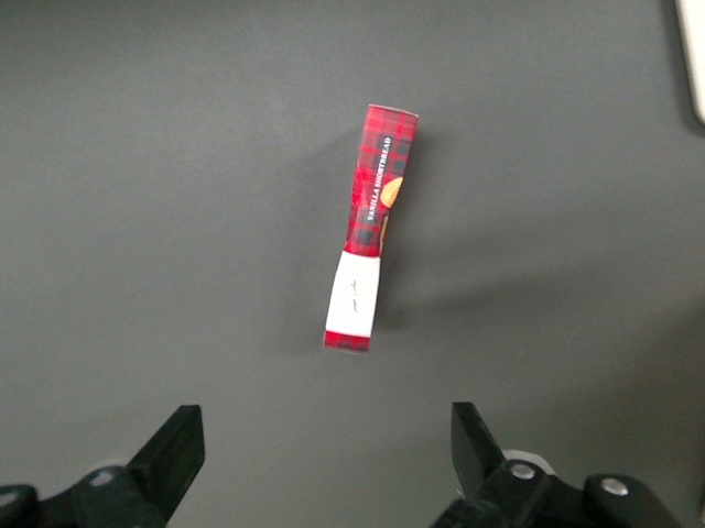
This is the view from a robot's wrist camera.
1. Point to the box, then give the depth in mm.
368,227, 350 mm
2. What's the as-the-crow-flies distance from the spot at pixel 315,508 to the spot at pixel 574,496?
~515 mm
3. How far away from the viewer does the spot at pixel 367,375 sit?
~497 mm
